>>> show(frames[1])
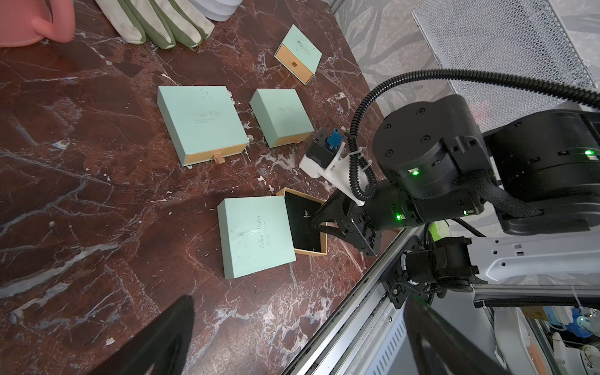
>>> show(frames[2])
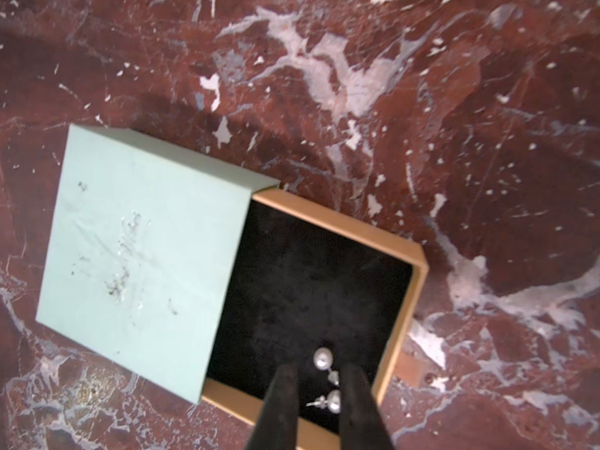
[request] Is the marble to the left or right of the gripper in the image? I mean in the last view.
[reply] Right
